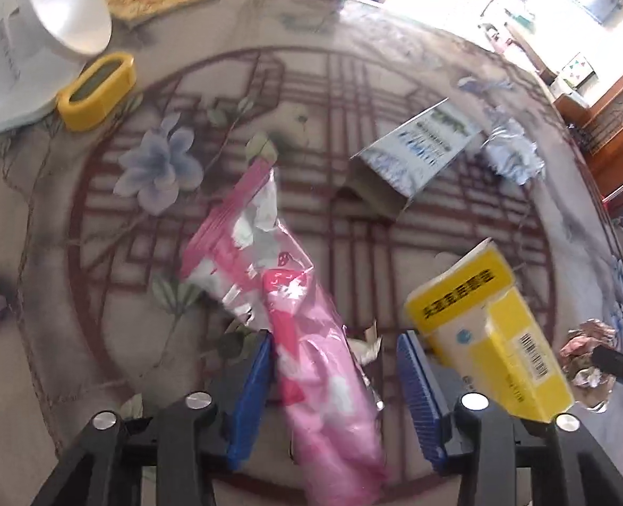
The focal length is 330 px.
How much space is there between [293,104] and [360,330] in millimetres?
205

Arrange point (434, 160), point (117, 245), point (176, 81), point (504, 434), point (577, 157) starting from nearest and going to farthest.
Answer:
point (504, 434) → point (117, 245) → point (434, 160) → point (176, 81) → point (577, 157)

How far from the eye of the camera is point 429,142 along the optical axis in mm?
242

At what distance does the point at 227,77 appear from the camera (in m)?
0.278

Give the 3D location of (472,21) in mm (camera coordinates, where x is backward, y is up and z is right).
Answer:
(-2802, 2780, 1836)

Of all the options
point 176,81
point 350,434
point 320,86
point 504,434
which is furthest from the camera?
point 320,86

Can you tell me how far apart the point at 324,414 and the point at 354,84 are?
0.320m

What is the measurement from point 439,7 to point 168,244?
399.7 cm

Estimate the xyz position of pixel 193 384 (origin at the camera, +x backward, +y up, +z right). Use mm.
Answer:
(-167, -74, -68)

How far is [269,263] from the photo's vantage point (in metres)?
0.115

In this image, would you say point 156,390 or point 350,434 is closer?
point 350,434

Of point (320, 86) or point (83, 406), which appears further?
point (320, 86)

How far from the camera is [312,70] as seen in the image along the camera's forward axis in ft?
1.012

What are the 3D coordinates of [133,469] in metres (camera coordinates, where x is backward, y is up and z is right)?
(-0.060, -0.053, -0.046)

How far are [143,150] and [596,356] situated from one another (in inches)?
15.14

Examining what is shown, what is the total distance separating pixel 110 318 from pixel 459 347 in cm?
21.9

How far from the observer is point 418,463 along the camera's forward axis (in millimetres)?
170

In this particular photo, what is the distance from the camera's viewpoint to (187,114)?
248mm

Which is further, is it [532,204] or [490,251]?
[532,204]

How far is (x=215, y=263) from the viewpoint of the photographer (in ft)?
0.384

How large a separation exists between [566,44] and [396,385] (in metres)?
3.583

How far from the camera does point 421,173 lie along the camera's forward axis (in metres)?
0.223

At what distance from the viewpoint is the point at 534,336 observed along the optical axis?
0.189 metres
